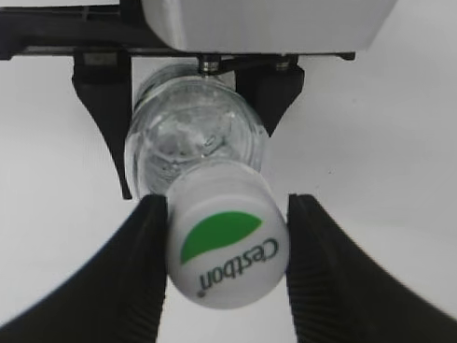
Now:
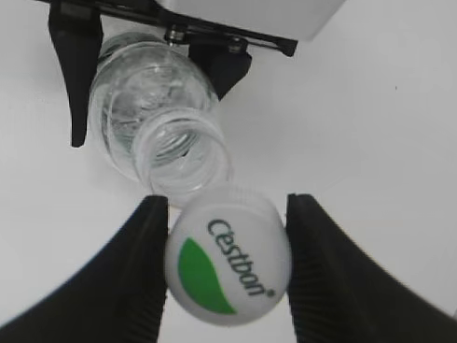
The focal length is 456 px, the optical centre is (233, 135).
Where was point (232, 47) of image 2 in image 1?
[279, 64]
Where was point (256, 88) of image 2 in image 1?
[319, 102]
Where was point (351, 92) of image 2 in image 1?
[434, 88]
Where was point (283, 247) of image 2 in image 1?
moved
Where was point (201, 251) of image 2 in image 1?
moved
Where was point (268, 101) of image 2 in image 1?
[335, 114]
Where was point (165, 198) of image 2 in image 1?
on the gripper
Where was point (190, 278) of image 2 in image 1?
moved
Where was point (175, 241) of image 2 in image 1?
moved
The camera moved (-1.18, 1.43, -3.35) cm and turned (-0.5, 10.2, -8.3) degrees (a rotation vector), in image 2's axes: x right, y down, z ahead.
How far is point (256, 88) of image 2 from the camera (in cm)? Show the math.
Match in image 1: (319, 102)
Lens distortion: small
Corrected for the turn = (319, 102) rotated by (0.5, -10.2, 8.3) degrees = (241, 105)
Shift in y = 105 − 88 = 17 px
Pixels from centre = 105 − 135 = -30 px
Depth = (focal length × move down − pixels from centre × move ahead) / shift = (456 × 1.43 − (-30) × (-3.35)) / 17 = (652.08 − 100.5) / 17 = 551.58 / 17 = 32.4 cm
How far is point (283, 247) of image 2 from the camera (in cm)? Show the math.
Match in image 1: it moved, so can't triangulate
Depth by eye ≈ 10.5 cm
